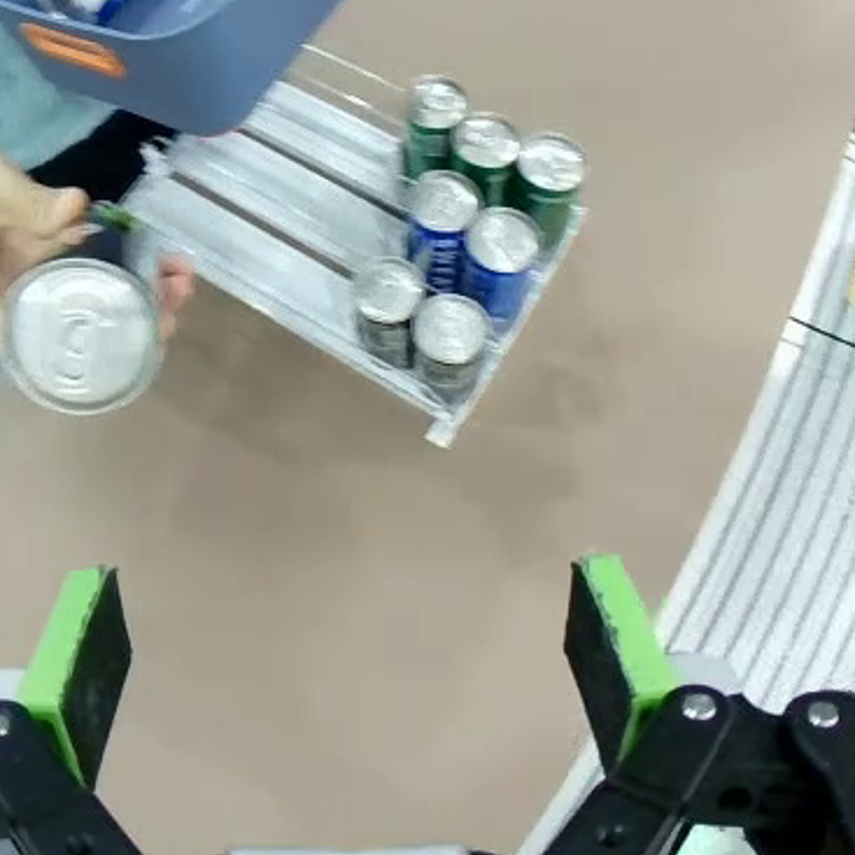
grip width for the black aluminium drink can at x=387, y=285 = 0.043 meters.
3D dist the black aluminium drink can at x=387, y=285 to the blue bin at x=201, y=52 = 0.230 meters.
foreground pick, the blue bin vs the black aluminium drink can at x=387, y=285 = The blue bin.
